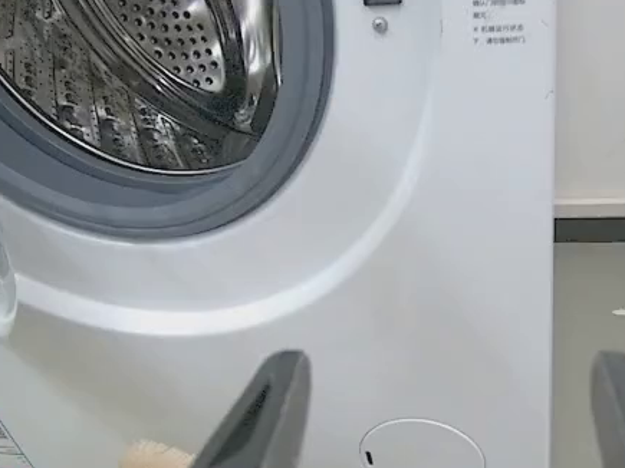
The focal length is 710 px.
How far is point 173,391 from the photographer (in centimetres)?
63.8

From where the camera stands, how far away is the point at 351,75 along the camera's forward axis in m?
0.459

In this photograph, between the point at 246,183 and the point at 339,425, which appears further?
the point at 339,425

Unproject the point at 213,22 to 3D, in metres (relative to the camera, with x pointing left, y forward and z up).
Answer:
(0.107, 0.867, 0.237)

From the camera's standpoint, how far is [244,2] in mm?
847

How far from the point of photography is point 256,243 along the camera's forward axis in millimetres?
547

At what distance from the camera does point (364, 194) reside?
1.634 ft

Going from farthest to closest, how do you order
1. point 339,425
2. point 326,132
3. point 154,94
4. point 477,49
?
1. point 154,94
2. point 339,425
3. point 326,132
4. point 477,49

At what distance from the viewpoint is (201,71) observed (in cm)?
89.6

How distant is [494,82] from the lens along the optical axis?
1.353 ft

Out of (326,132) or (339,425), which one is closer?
(326,132)

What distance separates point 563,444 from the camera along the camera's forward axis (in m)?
0.694

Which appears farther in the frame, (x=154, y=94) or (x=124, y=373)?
(x=154, y=94)

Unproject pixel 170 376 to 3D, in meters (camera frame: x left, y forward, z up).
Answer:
(0.122, 0.628, -0.124)

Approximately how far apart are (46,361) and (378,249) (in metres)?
0.340

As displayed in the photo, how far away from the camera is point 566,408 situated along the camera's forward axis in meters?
0.733

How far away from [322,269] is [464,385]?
5.74 inches

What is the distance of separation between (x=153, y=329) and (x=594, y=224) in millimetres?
666

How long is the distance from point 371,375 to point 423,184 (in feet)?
0.592

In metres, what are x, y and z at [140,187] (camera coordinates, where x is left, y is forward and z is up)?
(0.131, 0.590, 0.034)

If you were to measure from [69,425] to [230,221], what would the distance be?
0.991 feet

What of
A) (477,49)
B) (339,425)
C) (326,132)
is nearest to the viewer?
(477,49)

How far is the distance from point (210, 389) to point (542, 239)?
32.1 centimetres
